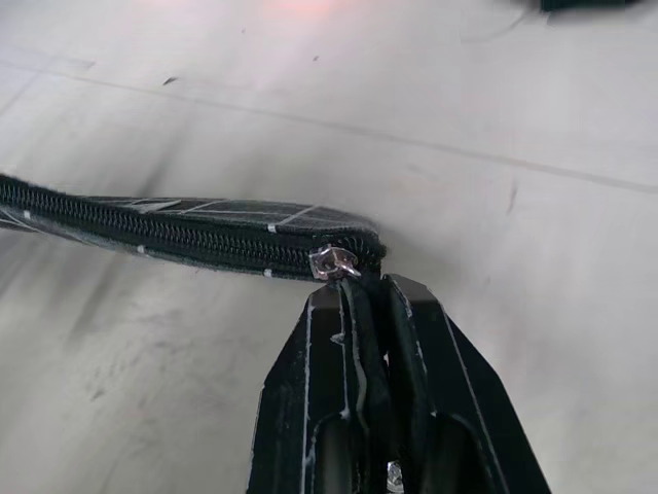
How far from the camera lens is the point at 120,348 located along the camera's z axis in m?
0.23

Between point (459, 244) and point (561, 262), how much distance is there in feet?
0.15

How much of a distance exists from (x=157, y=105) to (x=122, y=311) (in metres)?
0.18

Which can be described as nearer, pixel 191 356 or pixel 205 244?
pixel 205 244

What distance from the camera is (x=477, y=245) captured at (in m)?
0.20

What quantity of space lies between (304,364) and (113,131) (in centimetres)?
33.9

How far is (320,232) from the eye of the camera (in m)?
0.11

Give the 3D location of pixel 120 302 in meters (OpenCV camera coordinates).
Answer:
(-0.126, 0.034, 0.250)

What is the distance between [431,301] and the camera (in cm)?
7.6

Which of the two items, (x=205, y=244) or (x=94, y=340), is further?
(x=94, y=340)

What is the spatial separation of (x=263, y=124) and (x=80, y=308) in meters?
0.17

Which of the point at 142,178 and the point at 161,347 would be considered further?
the point at 142,178

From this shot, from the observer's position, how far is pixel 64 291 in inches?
10.51

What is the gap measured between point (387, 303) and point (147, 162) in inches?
10.81

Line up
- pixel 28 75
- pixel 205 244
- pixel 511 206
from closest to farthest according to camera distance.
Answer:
1. pixel 205 244
2. pixel 511 206
3. pixel 28 75

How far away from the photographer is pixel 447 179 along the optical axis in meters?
0.23

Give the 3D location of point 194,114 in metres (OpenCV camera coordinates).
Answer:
(-0.101, -0.103, 0.315)

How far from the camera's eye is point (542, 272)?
18.8 cm

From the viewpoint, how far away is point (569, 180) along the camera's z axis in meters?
0.21

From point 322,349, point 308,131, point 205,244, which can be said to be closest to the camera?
point 322,349

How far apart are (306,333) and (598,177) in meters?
0.20

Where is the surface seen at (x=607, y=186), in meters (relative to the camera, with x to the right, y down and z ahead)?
(0.142, -0.030, 0.202)

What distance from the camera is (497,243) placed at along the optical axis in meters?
0.20
